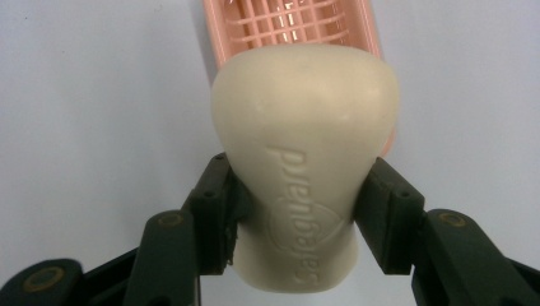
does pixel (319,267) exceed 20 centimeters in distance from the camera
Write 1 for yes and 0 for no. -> 0
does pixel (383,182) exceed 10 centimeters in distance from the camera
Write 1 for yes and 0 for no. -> 0
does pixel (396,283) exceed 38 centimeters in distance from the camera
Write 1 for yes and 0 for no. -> 0
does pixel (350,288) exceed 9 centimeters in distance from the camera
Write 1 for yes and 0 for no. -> 1
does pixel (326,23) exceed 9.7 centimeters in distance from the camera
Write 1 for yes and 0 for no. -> 1
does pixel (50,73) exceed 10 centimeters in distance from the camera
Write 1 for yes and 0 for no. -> 1
